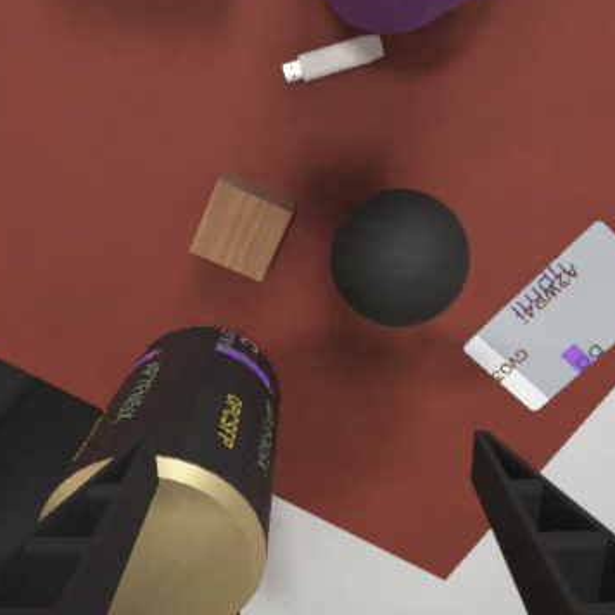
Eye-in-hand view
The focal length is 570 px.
1. distance gripper fingertips→the plug, in cm? A rough figure will do.
It's 16 centimetres.
2. How far away along the pointing direction is the card from the gripper fingertips, in cm? A rough figure will do.
Roughly 13 centimetres ahead of the tips.
3. Is the card left or right of the robot hand?
Right, that's it.
4. Can you see if the can is left of the fingertips? Answer yes or no.
yes
5. Give the straight-line distance between the ball and the tool tip. Use cm. A rough figure will do.
Distance is 9 centimetres.
6. How far does the hand have to reach forward to get level with the cube at pixel (242, 225), in cm? A rough figure will do.
Around 10 centimetres forward.
7. Under 7 centimetres from my fingertips to the surface at (213, 66)? Answer yes or no.
no
8. Estimate the left/right move needed to align the gripper with the cube at pixel (242, 225). Use cm. A rough figure will do.
3 centimetres left, roughly.
